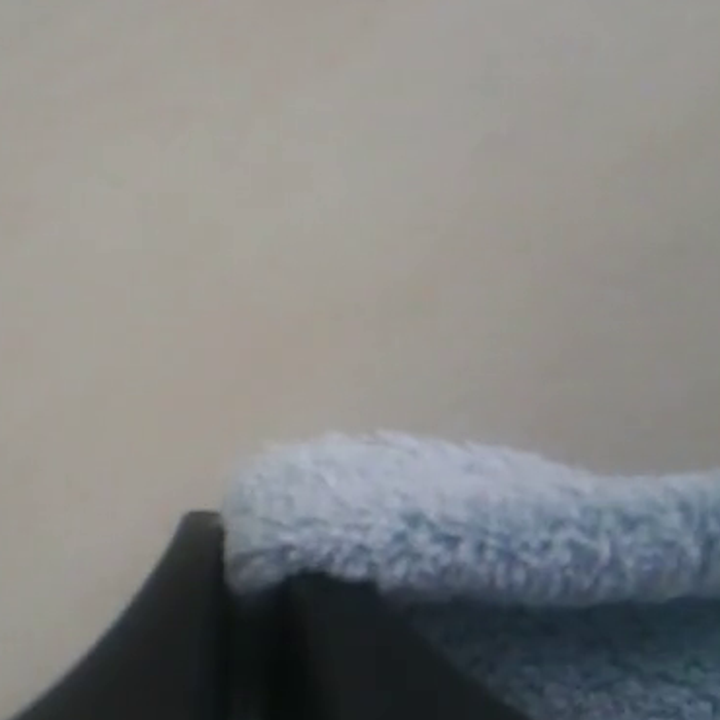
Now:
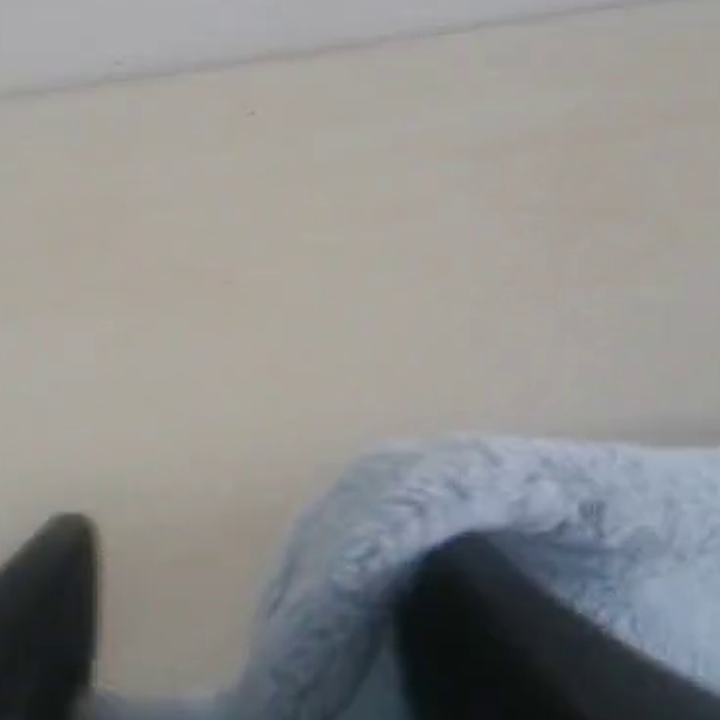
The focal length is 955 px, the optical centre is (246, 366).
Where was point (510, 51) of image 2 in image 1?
out of view
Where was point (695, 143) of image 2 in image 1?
out of view
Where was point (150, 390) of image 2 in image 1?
out of view
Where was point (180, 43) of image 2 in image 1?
out of view
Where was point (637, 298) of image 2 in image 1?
[367, 70]
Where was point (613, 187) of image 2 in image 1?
out of view
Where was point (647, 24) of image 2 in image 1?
out of view
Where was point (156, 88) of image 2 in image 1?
out of view
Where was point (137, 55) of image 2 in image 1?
out of view
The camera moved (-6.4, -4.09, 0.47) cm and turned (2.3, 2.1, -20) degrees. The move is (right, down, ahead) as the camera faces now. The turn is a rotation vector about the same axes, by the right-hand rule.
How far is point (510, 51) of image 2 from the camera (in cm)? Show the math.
Match in image 1: out of view, so can't triangulate
Estimated depth ≈ 34.2 cm
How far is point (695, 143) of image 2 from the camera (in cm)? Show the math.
Match in image 1: out of view, so can't triangulate
Estimated depth ≈ 31.2 cm
